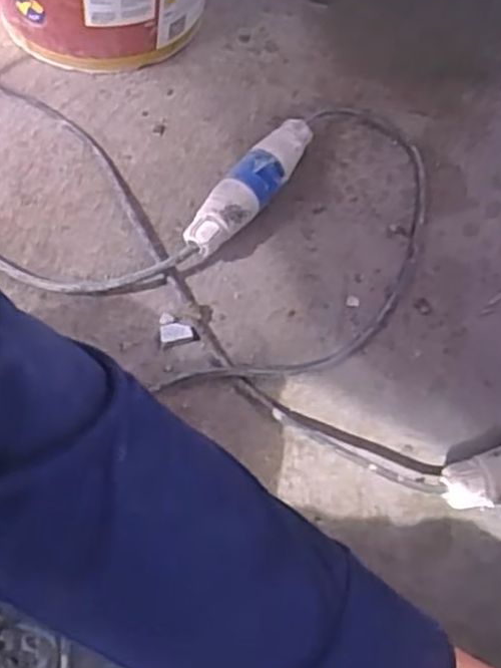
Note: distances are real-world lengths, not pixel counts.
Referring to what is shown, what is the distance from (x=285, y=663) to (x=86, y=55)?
709 mm

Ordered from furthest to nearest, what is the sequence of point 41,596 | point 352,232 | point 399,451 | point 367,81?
point 367,81, point 352,232, point 399,451, point 41,596

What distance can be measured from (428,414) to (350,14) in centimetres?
54.1

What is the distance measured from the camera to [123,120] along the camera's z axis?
2.667ft

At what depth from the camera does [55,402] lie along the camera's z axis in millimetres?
259

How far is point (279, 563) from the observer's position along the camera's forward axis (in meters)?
0.286

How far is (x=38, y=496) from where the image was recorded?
10.07 inches

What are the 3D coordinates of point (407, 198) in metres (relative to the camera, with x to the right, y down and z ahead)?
(0.167, -0.146, 0.814)

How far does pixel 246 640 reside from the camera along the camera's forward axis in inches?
11.18

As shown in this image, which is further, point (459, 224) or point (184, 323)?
point (459, 224)

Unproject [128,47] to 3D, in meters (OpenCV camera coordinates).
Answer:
(-0.136, -0.322, 0.820)

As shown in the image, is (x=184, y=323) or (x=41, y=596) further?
(x=184, y=323)

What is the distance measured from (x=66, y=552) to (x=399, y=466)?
0.447 meters

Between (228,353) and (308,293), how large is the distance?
0.343 feet

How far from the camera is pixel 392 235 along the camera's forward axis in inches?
30.91

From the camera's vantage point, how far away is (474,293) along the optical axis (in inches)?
30.03

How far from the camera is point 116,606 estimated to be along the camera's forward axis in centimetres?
27.8

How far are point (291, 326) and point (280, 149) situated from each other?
187 mm

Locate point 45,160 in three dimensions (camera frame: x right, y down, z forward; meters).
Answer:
(-0.217, -0.183, 0.778)

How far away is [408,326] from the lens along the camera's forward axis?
73.6 centimetres

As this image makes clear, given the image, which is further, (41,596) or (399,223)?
(399,223)

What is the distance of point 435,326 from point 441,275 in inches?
2.34

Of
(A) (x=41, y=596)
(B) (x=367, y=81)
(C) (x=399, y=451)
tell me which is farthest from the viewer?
(B) (x=367, y=81)
